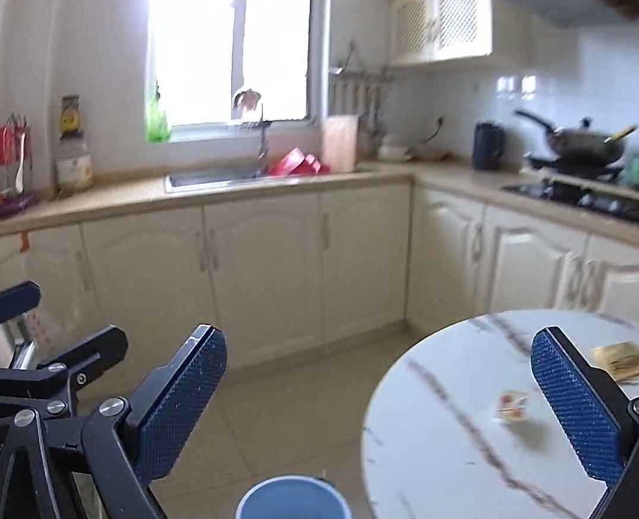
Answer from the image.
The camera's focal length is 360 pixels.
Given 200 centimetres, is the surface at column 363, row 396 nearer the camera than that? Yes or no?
yes
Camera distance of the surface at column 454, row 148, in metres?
1.869 metres
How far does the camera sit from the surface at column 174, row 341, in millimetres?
1225 millimetres
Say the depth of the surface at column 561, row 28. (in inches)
42.6 inches
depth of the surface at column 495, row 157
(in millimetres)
1502 millimetres
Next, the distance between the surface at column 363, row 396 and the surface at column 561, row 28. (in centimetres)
177.3 centimetres
